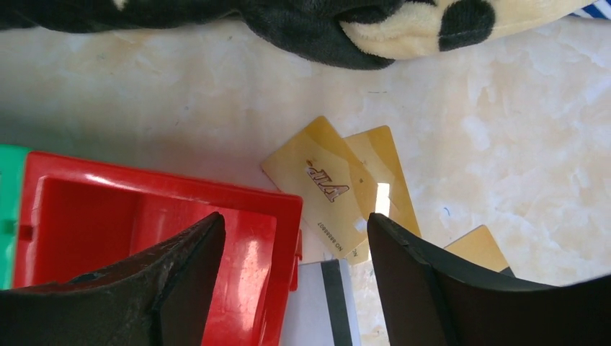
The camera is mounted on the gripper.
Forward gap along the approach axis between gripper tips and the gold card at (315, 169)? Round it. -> 0.06 m along the approach axis.
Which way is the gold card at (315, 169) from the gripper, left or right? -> Right, judging by the image.
